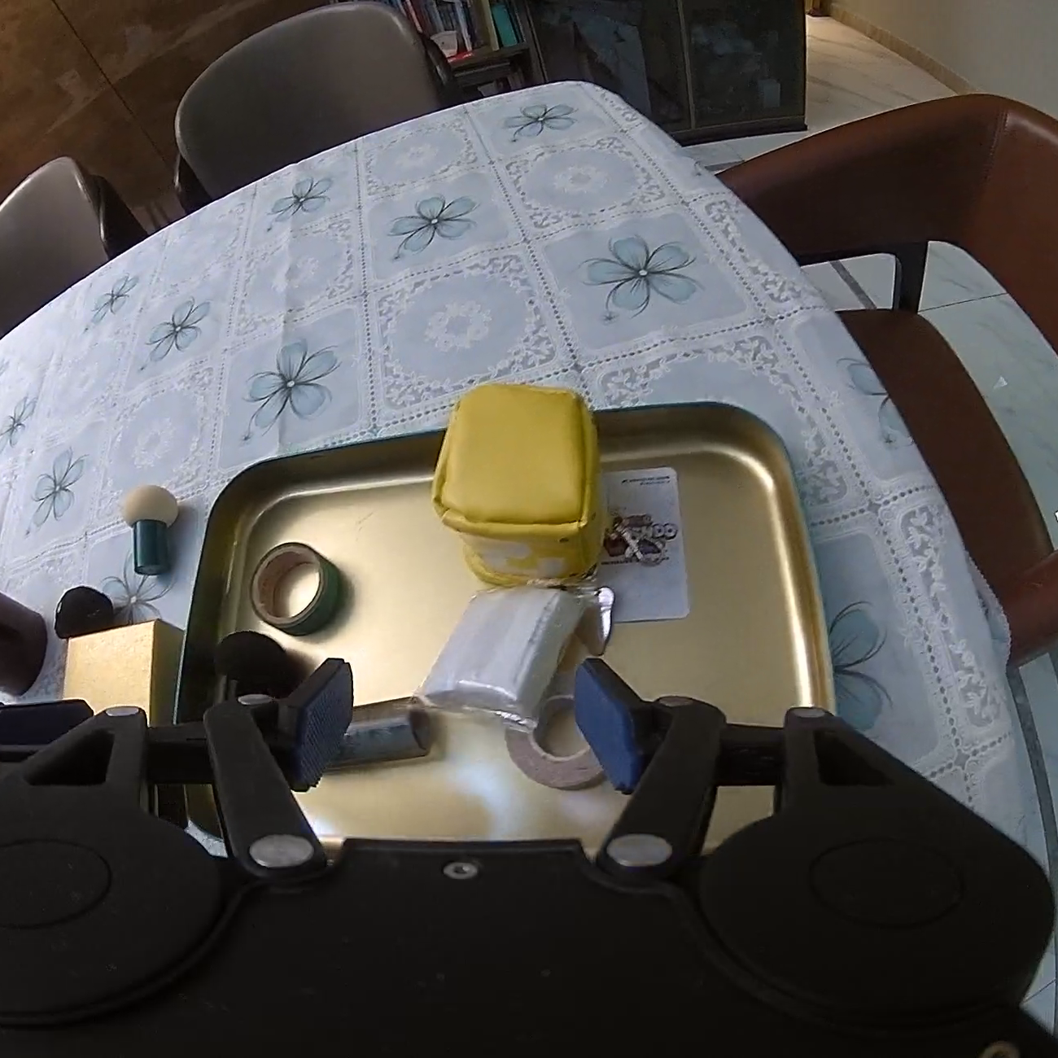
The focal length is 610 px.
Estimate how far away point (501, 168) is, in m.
0.463
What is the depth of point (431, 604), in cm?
30.3
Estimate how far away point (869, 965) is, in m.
0.034
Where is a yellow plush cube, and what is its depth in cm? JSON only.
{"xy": [514, 479], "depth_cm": 23.6}
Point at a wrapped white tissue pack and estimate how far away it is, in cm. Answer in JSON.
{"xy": [507, 652], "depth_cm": 23.7}
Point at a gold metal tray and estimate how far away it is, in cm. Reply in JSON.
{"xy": [794, 522], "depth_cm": 24.8}
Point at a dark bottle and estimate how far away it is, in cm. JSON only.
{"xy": [379, 736], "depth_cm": 25.7}
